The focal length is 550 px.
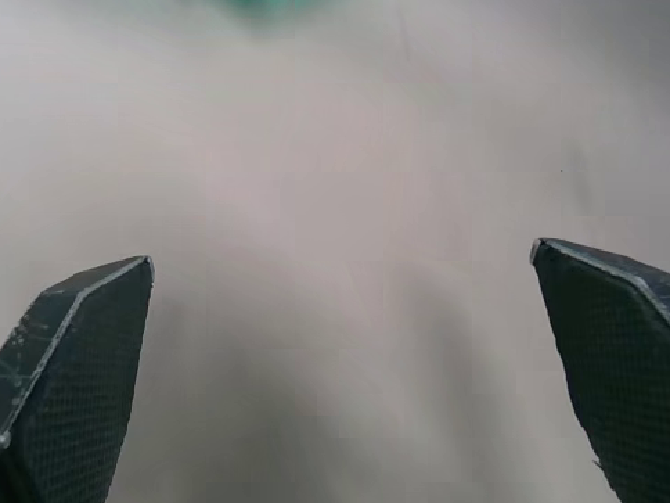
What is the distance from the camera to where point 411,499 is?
11.8 cm

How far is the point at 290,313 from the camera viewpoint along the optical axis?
14.0 cm

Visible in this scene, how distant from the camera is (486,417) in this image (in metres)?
0.129

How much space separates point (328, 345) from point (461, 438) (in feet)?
0.123

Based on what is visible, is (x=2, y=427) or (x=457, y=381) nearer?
(x=2, y=427)

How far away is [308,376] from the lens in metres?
0.132

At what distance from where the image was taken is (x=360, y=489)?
0.118 metres

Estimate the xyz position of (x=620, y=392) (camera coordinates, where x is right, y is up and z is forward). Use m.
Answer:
(0.039, -0.020, 0.078)

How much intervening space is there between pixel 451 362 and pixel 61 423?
3.81 inches

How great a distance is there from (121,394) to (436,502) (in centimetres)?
7.2

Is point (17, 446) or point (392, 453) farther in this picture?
point (392, 453)

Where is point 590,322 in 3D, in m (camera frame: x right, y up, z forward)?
(0.039, -0.011, 0.086)

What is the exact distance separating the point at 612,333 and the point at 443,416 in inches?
2.31

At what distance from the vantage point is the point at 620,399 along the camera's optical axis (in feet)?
0.257

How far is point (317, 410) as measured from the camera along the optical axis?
0.418 ft

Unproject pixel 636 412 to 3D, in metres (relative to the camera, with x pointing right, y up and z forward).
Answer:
(0.040, -0.021, 0.075)

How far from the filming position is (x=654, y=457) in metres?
0.072

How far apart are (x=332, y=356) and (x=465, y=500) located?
0.043 m

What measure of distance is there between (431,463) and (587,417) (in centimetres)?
4.5

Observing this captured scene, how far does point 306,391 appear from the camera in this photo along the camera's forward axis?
0.129 m
